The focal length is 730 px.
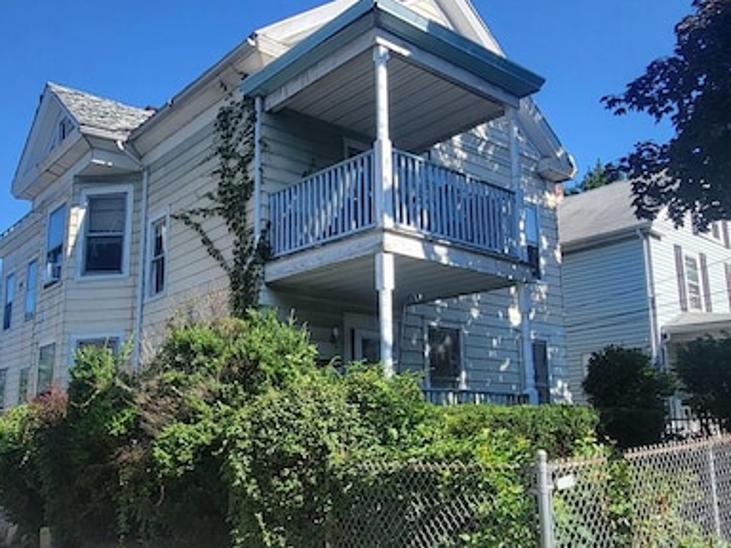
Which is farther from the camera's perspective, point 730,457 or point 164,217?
point 164,217

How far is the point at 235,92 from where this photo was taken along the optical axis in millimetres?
13379

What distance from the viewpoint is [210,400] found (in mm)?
8534

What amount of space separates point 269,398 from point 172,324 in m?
3.31

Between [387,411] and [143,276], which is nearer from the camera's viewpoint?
[387,411]

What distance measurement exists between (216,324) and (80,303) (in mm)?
7015

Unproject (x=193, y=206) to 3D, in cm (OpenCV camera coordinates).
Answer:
(-332, -130, 1400)

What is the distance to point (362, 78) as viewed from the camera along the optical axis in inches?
474

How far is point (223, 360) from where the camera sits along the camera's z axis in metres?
8.82

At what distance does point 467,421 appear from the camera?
9578 mm

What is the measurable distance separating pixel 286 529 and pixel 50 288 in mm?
11959

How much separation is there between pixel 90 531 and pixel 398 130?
28.8ft

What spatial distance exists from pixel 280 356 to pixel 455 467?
151 inches

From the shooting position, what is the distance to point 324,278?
11899mm

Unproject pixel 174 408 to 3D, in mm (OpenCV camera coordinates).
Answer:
(-2266, 1585, 8516)

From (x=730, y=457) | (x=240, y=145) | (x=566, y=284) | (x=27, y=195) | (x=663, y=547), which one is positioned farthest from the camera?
(x=566, y=284)

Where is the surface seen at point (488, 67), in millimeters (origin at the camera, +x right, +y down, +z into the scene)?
(1980, -3353, 12163)

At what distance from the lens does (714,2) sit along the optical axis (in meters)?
10.8

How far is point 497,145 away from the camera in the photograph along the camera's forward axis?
17645mm

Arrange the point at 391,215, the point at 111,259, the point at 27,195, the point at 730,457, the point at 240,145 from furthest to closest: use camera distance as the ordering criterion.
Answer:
the point at 27,195 > the point at 111,259 > the point at 240,145 > the point at 391,215 > the point at 730,457

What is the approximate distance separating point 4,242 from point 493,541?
70.4 ft

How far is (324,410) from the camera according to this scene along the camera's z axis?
7.28 m

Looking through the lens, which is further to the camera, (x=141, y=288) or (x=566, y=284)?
(x=566, y=284)
